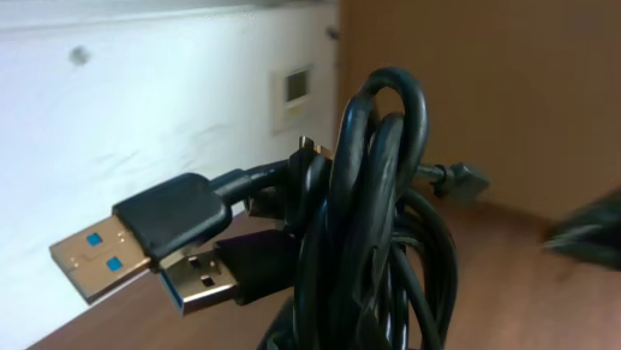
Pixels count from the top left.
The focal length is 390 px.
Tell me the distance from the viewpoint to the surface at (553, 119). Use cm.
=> 71.6 cm.
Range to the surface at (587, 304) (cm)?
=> 56.2 cm.
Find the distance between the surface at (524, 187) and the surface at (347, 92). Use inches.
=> 18.0 in.
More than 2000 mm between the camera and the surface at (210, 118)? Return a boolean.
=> False
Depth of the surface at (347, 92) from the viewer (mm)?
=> 965 mm.
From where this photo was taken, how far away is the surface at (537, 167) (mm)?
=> 761 mm.
